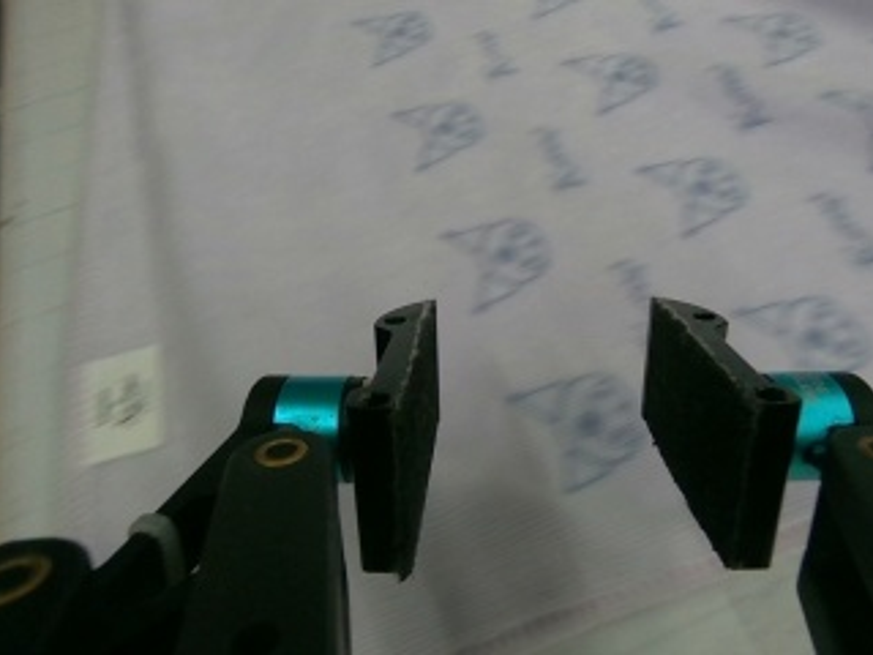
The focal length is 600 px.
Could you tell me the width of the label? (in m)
0.022 m.
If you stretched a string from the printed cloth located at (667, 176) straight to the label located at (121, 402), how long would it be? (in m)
0.166 m.
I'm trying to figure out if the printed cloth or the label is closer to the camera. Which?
The label.
